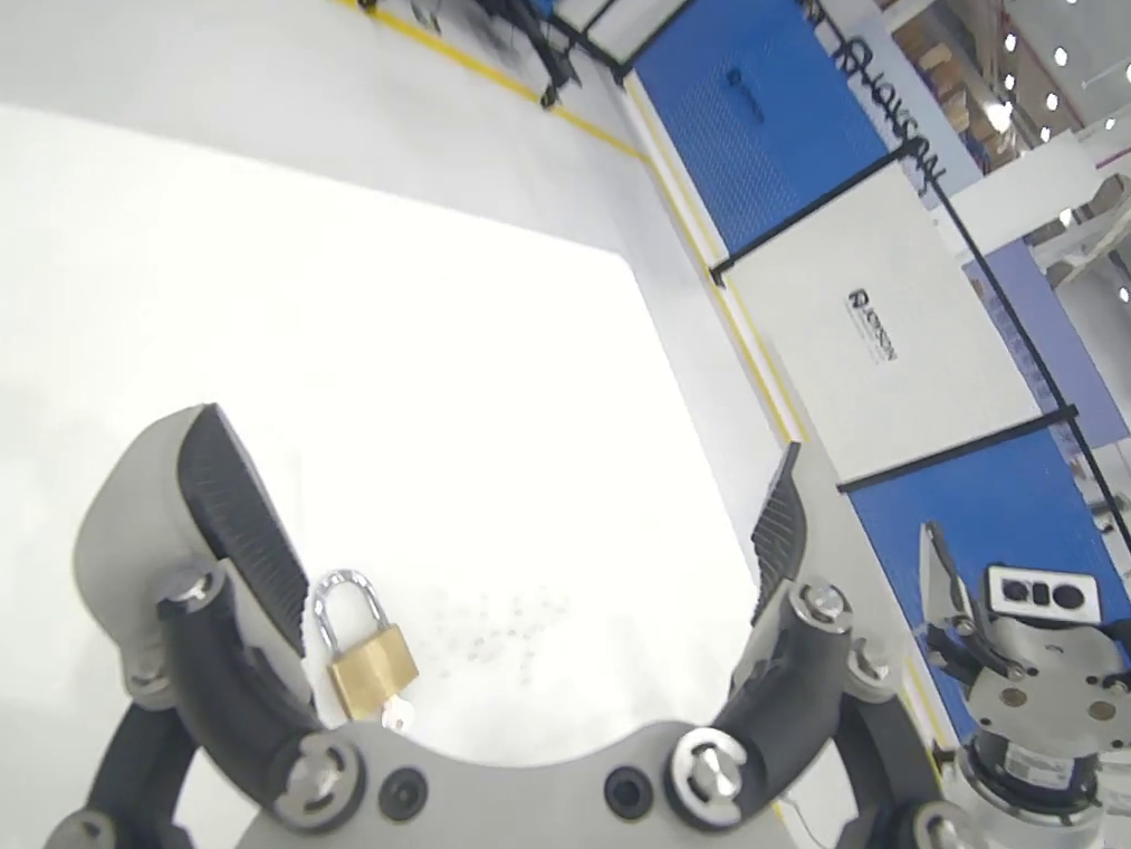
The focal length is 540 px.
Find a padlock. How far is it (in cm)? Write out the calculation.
Location: (370, 676)
Endpoints: (333, 572), (386, 705)
Apparent span = √((386 - 333)² + (705 - 572)²) = 143 px
Real span ≈ 7.9 cm
Distance = focal length · real span / apparent span = 540 · 7.9 / 143 = 29.8 cm
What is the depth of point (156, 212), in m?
0.309
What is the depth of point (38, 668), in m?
0.206
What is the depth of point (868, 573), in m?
0.091
